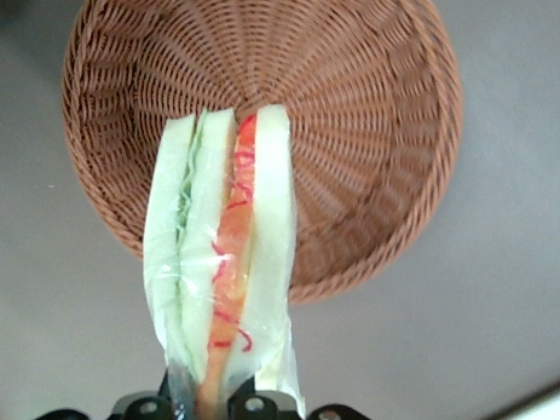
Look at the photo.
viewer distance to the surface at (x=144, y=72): 373 millimeters
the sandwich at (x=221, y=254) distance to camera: 151 millimeters
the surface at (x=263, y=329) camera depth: 144 millimeters
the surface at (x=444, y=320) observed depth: 441 millimeters
